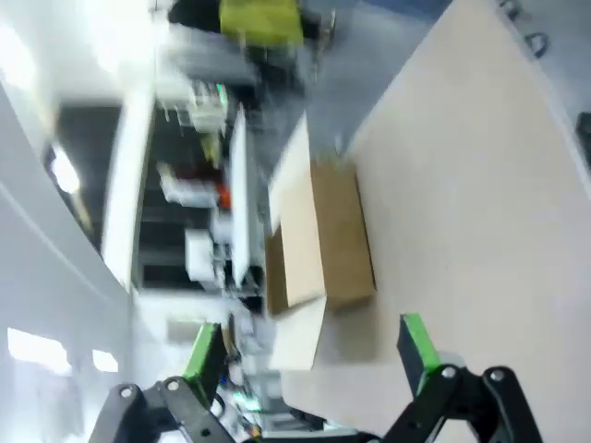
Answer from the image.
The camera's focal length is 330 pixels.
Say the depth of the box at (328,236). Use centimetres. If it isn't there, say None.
Close to 59.7cm.
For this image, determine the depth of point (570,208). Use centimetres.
Around 24.0cm.
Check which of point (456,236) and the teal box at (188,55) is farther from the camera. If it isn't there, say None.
None
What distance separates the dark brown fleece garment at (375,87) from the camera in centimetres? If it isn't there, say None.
None
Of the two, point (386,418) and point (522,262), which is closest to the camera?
The closer one is point (522,262).
